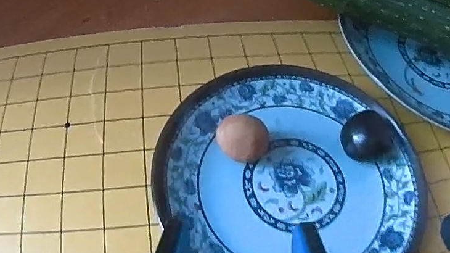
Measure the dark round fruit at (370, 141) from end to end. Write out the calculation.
Physical size ~ 2.7 cm
Endpoints: (355, 114), (379, 157)
Size in the image = sqrt((379 - 355)**2 + (157 - 114)**2) = 49 px
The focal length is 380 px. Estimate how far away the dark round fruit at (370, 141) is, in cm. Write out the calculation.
Depth = focal length * physical size / size in the image = 380 * 2.7 / 49 = 20.9 cm
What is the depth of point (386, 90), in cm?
22.4
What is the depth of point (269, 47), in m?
0.263
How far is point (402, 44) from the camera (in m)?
0.276
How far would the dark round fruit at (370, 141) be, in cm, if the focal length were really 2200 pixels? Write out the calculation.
Depth = focal length * physical size / size in the image = 2200 * 2.7 / 49 = 121.2 cm
